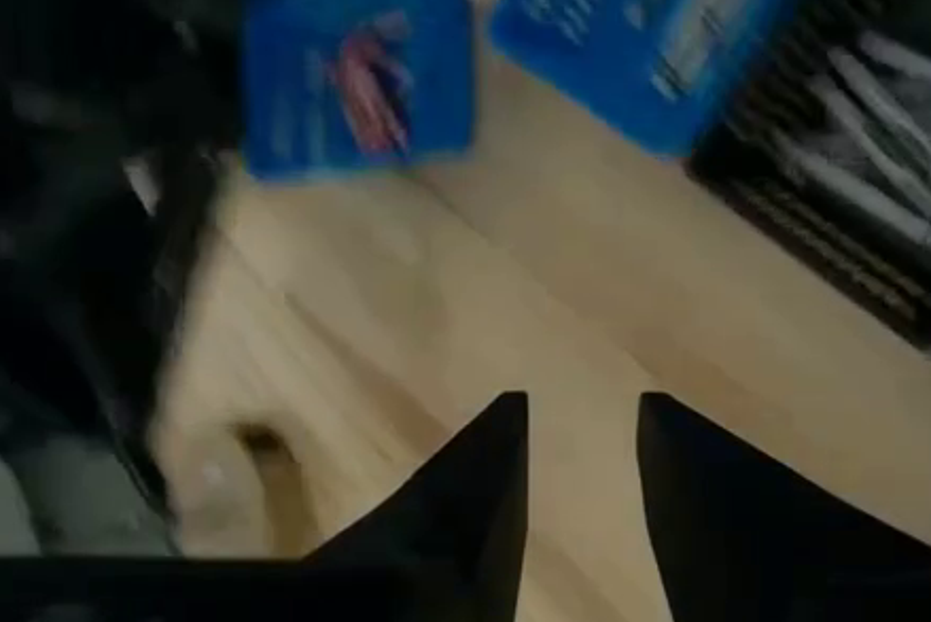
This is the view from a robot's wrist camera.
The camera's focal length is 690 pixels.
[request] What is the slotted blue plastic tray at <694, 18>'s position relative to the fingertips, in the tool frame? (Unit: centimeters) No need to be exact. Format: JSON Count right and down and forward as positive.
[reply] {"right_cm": 5, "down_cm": -7, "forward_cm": 18}
